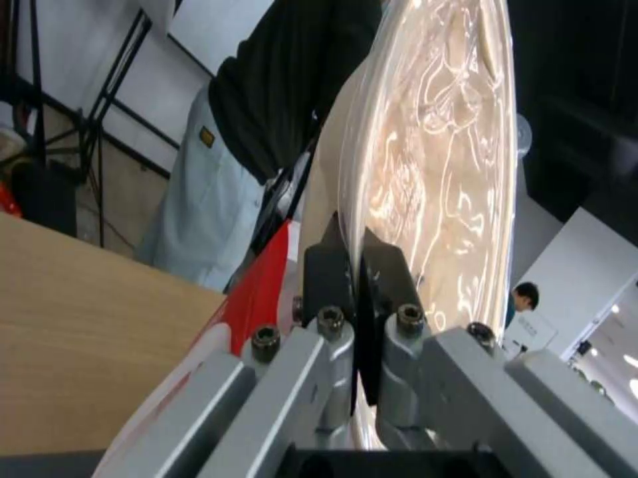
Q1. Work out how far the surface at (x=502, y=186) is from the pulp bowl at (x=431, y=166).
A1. 47 millimetres

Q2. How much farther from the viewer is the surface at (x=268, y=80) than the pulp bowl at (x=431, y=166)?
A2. 765 millimetres

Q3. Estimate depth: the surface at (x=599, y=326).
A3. 4439 millimetres

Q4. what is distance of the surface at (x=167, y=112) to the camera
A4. 2421 millimetres

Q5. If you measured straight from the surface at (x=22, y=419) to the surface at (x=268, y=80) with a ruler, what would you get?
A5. 814 millimetres

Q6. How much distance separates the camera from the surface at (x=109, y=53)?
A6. 2072 millimetres

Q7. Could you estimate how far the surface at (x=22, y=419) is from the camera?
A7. 304 millimetres

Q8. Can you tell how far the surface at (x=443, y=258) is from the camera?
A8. 185 millimetres

